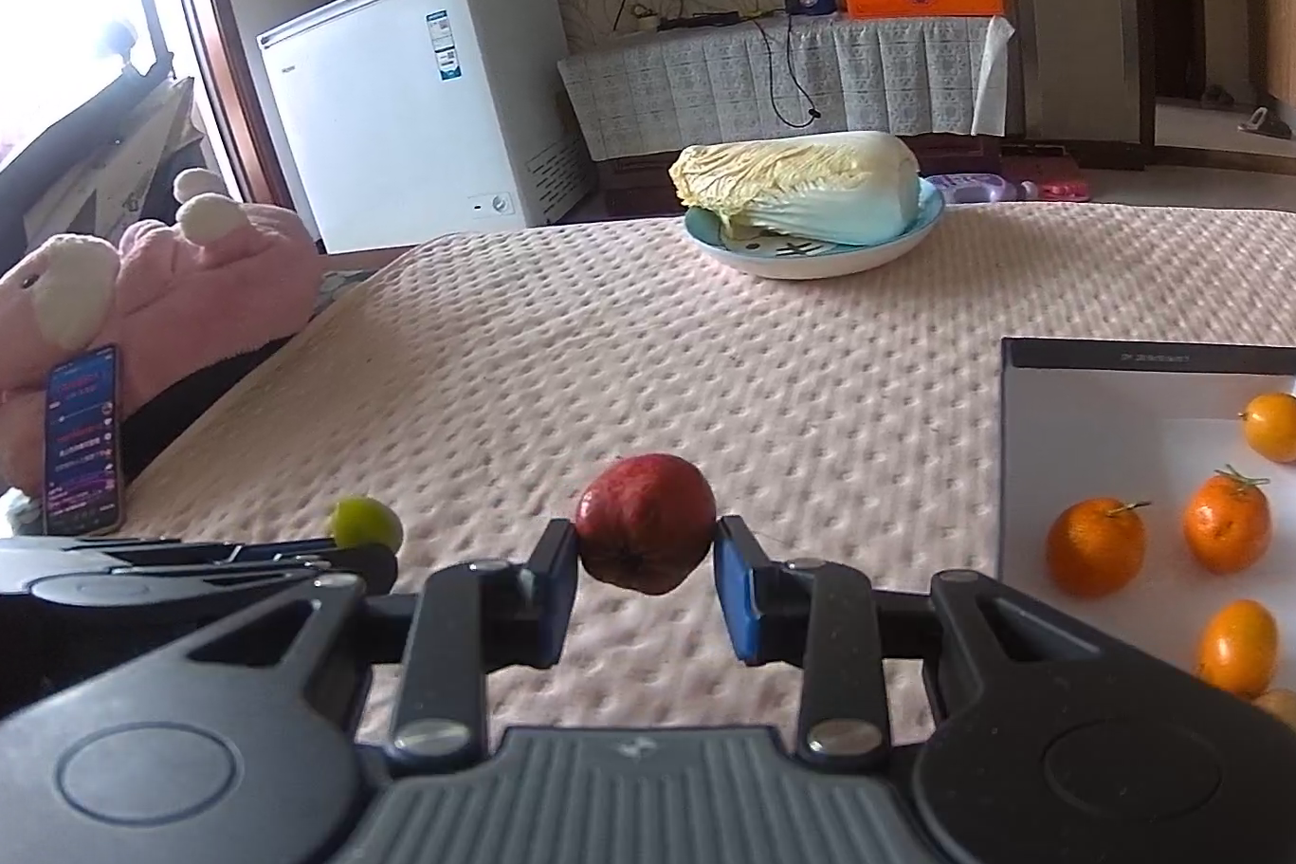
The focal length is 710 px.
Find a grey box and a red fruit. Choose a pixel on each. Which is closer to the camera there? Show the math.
Grey box: pixel (1142, 357), depth ≈ 27.3 cm
Red fruit: pixel (645, 521), depth ≈ 13.5 cm
Depths: 13.5 < 27.3
Closer: red fruit
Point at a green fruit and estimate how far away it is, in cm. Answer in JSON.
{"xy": [362, 521], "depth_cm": 24.5}
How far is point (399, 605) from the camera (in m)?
0.088
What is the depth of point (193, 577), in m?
0.148
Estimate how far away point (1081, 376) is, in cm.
29.0
